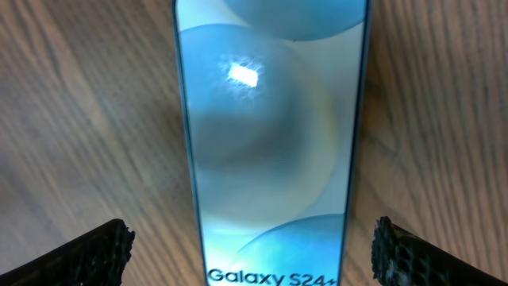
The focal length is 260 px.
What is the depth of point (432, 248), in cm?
7.1
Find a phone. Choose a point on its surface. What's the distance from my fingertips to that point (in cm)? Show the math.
Where the fingertips would meet: pixel (252, 234), depth: about 9.5 cm
Phone: pixel (272, 52), depth: about 10.2 cm
Ahead = object depth - fingertip depth = 10.2 - 9.5 = 0.7 cm
Right of the fingertips: about 0.8 cm
Down from the fingertips: about -6.9 cm
Straight-line distance = sqrt(ahead^2 + right^2 + down^2) = sqrt(0.7^2 + 0.8^2 + (-6.9)^2) = 7.0 cm
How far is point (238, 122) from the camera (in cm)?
11.3
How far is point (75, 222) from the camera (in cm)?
15.2
